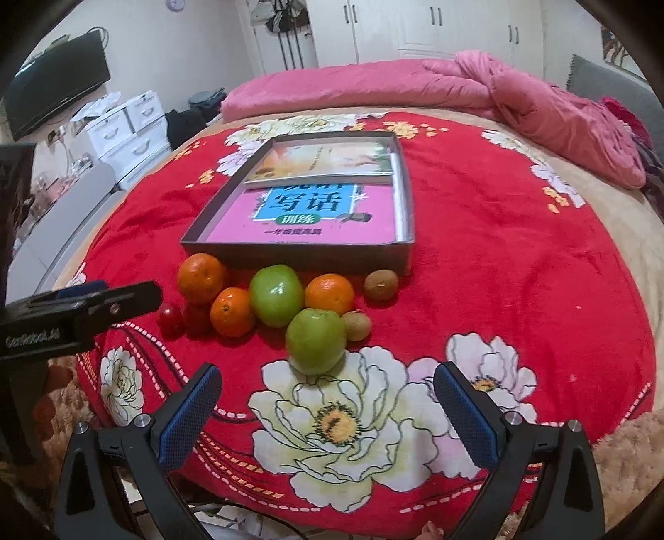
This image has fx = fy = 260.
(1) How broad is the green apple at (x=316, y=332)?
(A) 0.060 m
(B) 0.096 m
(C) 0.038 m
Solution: (C)
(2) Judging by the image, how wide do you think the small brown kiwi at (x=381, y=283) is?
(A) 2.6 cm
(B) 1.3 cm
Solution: (A)
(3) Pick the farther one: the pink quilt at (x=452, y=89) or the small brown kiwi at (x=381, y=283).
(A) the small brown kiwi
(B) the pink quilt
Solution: (B)
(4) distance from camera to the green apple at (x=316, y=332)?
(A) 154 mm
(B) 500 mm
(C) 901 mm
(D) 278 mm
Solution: (A)
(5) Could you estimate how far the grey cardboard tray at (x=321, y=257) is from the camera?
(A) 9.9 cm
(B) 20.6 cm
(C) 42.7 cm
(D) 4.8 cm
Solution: (B)
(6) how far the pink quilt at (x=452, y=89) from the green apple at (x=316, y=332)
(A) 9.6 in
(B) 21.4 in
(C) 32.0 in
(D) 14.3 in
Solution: (C)
